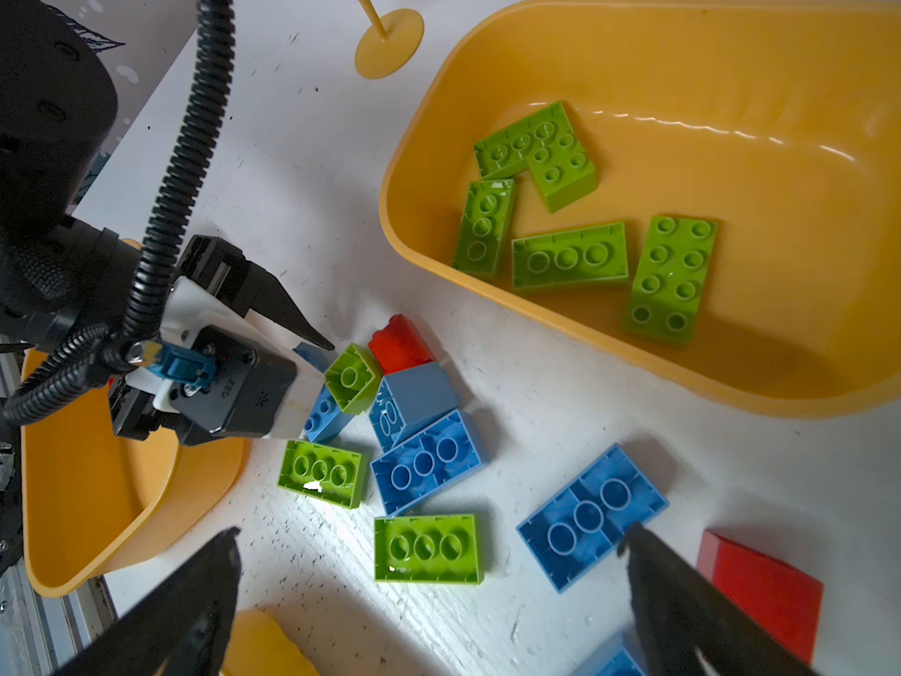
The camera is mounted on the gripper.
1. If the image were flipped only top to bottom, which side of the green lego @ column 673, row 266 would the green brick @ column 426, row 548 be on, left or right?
left
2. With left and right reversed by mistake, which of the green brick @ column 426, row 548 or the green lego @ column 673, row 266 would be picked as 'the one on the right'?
the green brick
